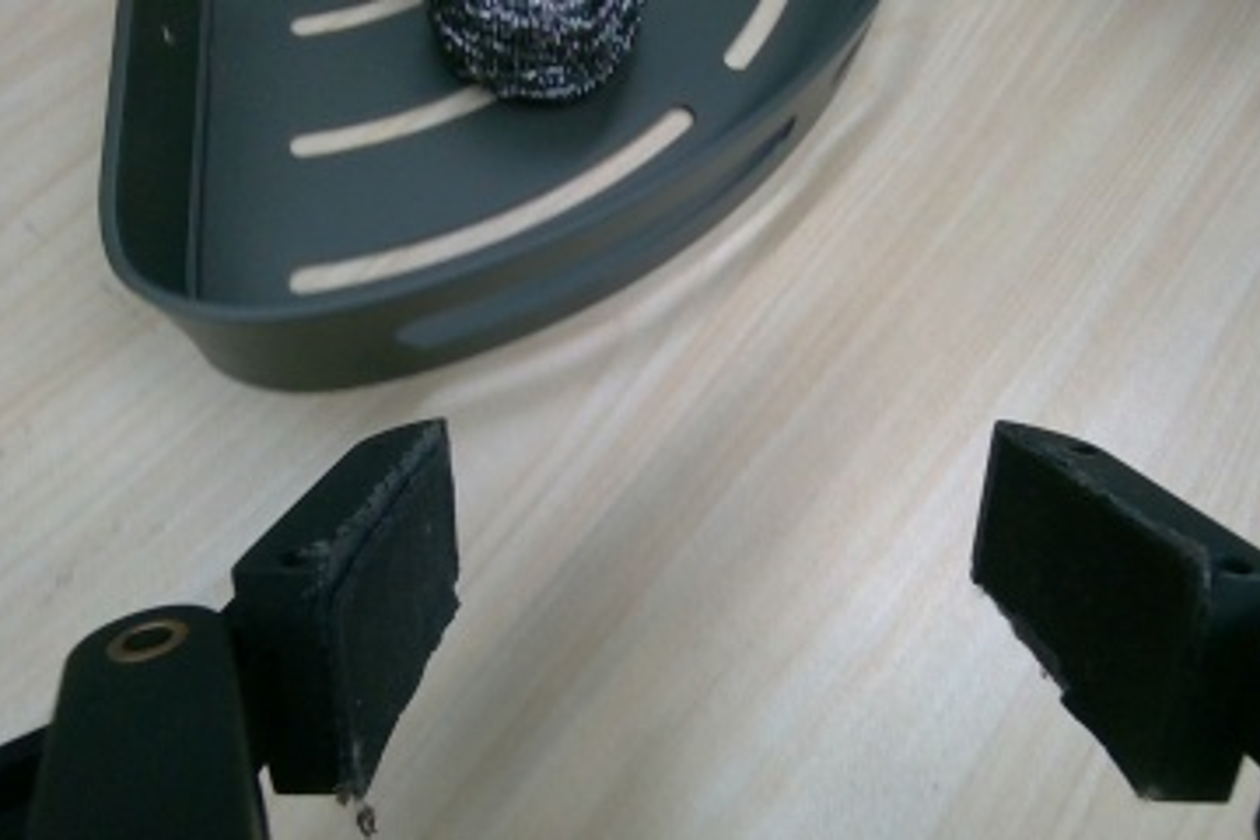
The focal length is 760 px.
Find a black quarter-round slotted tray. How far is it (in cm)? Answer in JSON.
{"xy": [232, 215], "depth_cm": 19.1}
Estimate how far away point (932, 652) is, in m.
0.18
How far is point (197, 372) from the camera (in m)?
0.18
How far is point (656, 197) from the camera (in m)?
0.17
